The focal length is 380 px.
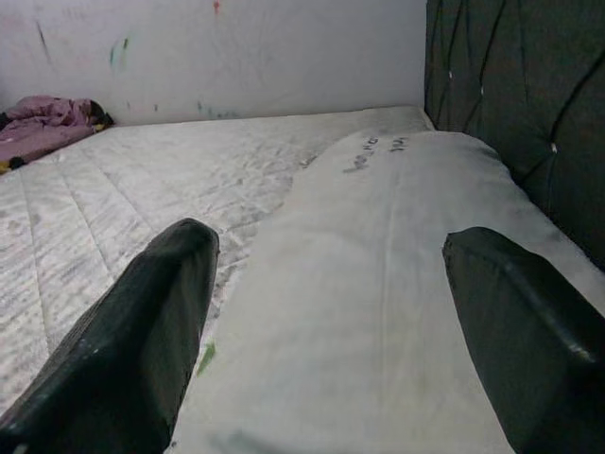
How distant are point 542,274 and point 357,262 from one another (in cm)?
21.2

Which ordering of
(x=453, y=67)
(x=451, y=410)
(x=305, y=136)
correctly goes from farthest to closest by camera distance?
1. (x=305, y=136)
2. (x=453, y=67)
3. (x=451, y=410)

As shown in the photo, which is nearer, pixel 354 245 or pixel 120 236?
pixel 354 245

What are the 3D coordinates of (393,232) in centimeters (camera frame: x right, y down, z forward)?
(7.2, 0.7, 30.2)

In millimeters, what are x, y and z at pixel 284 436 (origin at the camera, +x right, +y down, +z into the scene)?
(-10, 116, 208)

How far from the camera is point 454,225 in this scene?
0.30 metres

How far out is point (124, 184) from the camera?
94.3 centimetres

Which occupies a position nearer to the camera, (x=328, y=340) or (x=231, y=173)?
(x=328, y=340)

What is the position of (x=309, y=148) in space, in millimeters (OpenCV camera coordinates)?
(19, -205, 1054)

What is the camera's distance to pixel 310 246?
1.074 ft

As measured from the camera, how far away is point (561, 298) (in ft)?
0.22

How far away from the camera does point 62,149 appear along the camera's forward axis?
1.34 m

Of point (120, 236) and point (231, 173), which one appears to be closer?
point (120, 236)

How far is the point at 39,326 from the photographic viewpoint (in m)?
0.50

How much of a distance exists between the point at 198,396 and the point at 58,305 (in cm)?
39.2

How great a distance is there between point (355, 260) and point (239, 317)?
9.8cm

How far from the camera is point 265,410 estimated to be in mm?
224

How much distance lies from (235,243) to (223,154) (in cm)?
51.0

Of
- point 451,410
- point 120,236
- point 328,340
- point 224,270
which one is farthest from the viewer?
point 120,236

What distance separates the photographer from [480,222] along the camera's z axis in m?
0.31

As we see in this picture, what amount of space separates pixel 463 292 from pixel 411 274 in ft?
0.56

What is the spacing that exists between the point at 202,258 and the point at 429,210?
26.8 centimetres

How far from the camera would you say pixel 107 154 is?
3.984ft
